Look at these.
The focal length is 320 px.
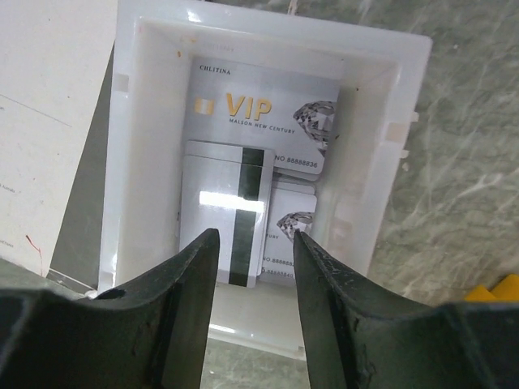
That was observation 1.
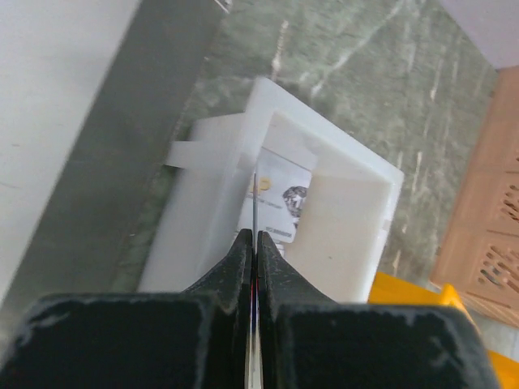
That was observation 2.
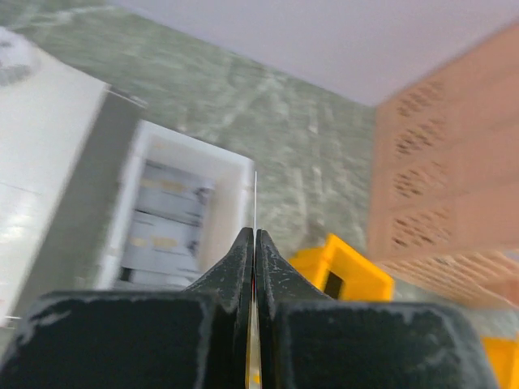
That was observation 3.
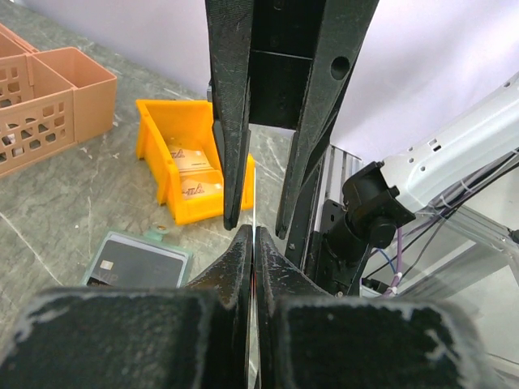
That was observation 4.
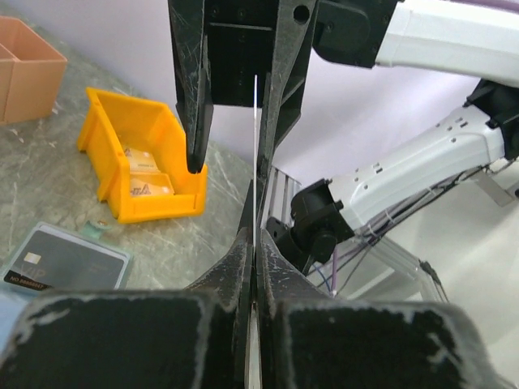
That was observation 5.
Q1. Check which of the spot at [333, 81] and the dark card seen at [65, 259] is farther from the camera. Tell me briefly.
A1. That's the spot at [333, 81].

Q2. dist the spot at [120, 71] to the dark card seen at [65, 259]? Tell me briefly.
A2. Around 491 mm.

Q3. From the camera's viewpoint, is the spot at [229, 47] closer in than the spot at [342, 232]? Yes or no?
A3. Yes

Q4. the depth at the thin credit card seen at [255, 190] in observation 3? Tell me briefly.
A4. I'd say 432 mm.

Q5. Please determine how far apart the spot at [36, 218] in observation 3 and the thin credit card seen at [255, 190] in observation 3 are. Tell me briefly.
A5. It's about 248 mm.

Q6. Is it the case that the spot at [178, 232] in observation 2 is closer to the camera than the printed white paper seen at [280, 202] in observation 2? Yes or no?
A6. Yes

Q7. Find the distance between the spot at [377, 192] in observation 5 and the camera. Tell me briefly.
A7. 385 mm, roughly.

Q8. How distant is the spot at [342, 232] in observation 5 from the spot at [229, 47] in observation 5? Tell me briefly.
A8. They're about 292 mm apart.

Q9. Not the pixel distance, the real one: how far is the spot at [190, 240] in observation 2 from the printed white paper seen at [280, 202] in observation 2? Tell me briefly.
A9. It's about 93 mm.

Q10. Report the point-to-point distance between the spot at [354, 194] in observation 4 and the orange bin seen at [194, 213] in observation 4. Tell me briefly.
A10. About 205 mm apart.

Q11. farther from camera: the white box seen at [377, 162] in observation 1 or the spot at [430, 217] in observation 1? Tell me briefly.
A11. That's the spot at [430, 217] in observation 1.

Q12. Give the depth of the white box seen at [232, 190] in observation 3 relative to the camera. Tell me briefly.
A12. The depth is 349 mm.

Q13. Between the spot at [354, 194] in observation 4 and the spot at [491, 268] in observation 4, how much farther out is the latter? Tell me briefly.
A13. The spot at [491, 268] in observation 4 sits 400 mm further back.

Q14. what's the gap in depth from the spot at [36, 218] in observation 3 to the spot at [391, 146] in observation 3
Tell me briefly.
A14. 256 mm behind.

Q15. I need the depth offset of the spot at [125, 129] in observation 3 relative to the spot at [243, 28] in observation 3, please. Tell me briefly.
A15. Close to -75 mm.

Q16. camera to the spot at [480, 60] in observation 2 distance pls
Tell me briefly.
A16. It's 414 mm away.

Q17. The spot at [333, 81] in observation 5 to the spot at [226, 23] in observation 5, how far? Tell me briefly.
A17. My estimate is 488 mm.

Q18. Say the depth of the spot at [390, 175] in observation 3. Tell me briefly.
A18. Its depth is about 528 mm.

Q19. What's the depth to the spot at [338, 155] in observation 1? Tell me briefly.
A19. About 187 mm from the camera.

